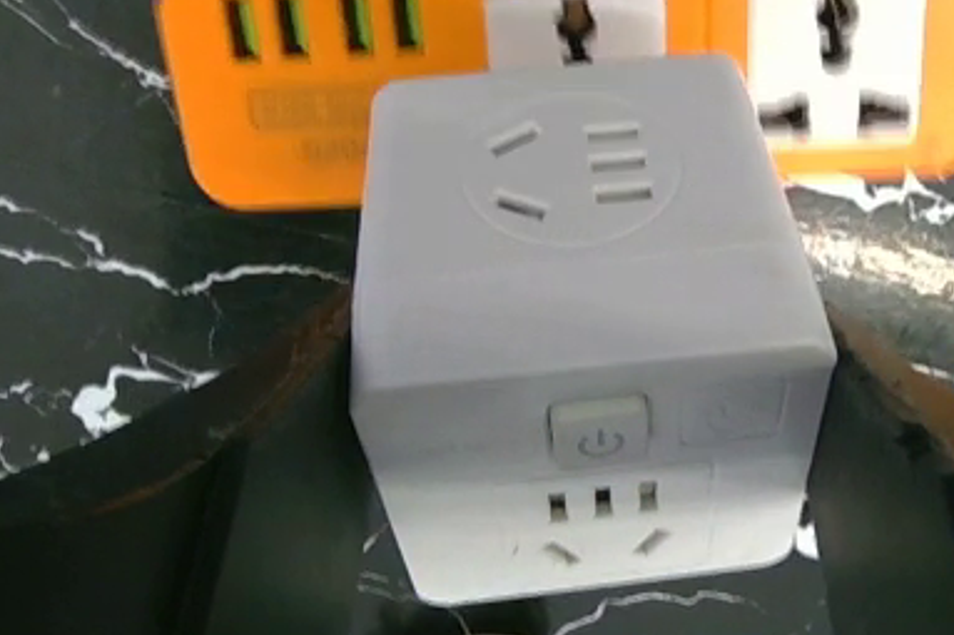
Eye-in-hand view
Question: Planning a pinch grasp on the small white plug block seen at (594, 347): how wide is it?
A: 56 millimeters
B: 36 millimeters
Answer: A

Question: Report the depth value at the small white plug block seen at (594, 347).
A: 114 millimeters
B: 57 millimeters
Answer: A

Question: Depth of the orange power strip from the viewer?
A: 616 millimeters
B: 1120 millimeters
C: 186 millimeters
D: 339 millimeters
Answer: C

